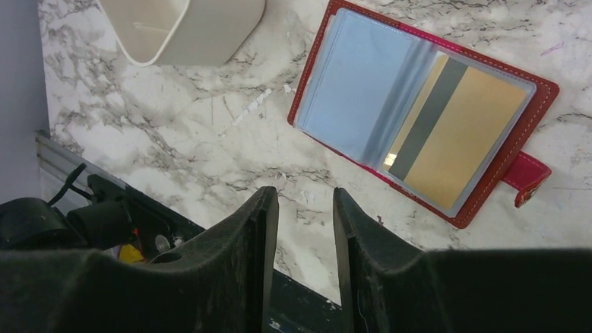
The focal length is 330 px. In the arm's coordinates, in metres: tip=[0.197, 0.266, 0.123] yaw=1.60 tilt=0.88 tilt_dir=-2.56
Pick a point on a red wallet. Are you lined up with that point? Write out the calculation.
Red wallet: at (390, 68)
Spot straight below the gripper: (386, 159)
Offset right in the image ≈ 0.004 m
Offset up in the image ≈ 0.062 m
Image right, in the arm's axes = (cos(yaw), sin(yaw)) = (cos(1.60), sin(1.60)) = (-0.029, 1.000)
Image up, in the arm's axes = (-sin(yaw), cos(yaw)) = (-1.000, -0.029)
Move = offset right × image right + offset up × image up = 0.004 × (-0.029, 1.000) + 0.062 × (-1.000, -0.029) = (-0.062, 0.002) m
Target = tip + move = (0.197, 0.266) + (-0.062, 0.002) = (0.135, 0.268) m
Length of the move = √((-0.062)² + 0.002²) = 0.062 m
Lined up (within 0.02 m)? 0.062 ≥ 0.02, so no
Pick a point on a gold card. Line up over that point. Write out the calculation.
Gold card: at (466, 104)
Spot straight below the gripper: (386, 159)
Offset right in the image ≈ 0.051 m
Offset up in the image ≈ 0.038 m
Image right, in the arm's axes = (cos(yaw), sin(yaw)) = (cos(1.60), sin(1.60)) = (-0.029, 1.000)
Image up, in the arm's axes = (-sin(yaw), cos(yaw)) = (-1.000, -0.029)
Move = offset right × image right + offset up × image up = 0.051 × (-0.029, 1.000) + 0.038 × (-1.000, -0.029) = (-0.039, 0.050) m
Target = tip + move = (0.197, 0.266) + (-0.039, 0.050) = (0.158, 0.316) m
Length of the move = √((-0.039)² + 0.050²) = 0.063 m
Lined up before the move (within 0.02 m)? 0.063 ≥ 0.02, so no
